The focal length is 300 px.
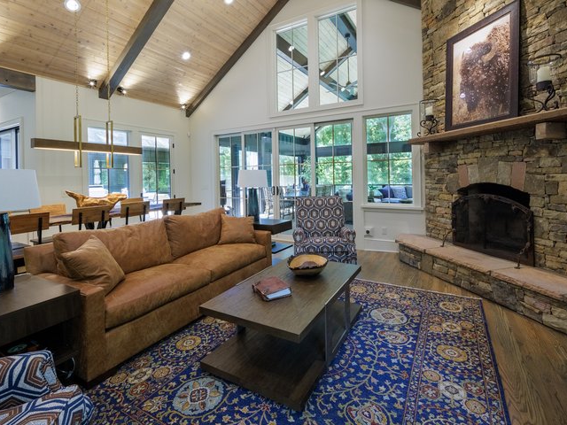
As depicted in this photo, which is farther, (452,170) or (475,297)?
(452,170)

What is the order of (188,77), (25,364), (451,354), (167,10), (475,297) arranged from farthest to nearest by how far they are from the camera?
(188,77), (167,10), (475,297), (451,354), (25,364)

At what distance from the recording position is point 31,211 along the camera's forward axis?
4292mm

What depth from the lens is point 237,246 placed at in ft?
11.2

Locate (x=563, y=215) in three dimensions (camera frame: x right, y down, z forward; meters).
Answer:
(2.58, 0.03, 2.68)

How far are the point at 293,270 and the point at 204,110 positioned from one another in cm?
571

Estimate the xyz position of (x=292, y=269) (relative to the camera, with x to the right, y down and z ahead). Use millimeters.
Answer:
(76, 446, 2348)

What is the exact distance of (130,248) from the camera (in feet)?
8.64

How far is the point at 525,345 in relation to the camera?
2122 mm

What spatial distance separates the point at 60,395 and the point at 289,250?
433cm

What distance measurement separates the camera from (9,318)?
4.87ft

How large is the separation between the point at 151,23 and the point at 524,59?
487cm

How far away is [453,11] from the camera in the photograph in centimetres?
370

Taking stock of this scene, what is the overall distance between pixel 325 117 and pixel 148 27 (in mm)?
3074

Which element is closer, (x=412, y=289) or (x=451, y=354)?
(x=451, y=354)

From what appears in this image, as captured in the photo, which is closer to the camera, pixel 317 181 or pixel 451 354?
pixel 451 354

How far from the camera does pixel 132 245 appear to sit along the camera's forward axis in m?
2.66

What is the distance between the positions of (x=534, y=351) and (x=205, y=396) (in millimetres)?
2211

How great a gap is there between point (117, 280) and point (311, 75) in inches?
184

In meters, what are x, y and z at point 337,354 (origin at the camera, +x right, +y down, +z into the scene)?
(0.38, 0.98, 2.06)

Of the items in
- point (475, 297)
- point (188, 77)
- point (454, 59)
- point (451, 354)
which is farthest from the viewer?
point (188, 77)

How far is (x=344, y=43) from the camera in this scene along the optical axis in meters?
5.16

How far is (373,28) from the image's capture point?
15.7 ft
